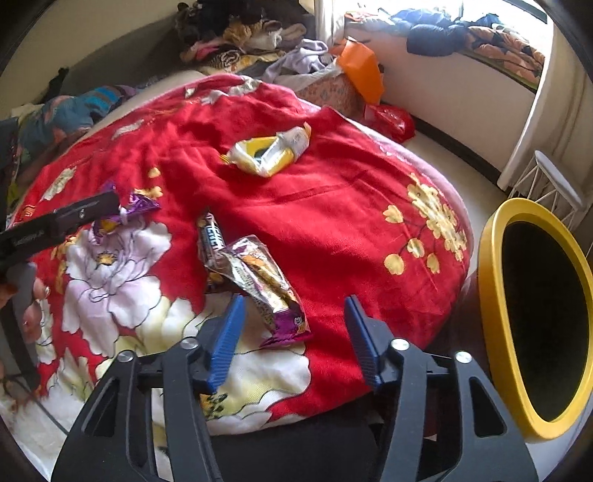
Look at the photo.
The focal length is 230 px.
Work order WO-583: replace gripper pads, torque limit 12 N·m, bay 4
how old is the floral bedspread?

can't tell from a photo

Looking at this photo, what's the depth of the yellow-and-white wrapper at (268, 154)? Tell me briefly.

The depth is 8.2 in.

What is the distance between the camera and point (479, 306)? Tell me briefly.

The depth is 5.0 in.

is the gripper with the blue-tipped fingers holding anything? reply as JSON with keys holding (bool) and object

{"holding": false, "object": null}

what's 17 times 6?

102

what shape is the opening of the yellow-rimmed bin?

It's round, looking oval from this angle.

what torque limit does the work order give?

12 N·m

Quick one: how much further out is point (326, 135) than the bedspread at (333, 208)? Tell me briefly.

Something like 2.8 in.

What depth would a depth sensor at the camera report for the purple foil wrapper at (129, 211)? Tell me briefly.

6.9 in.

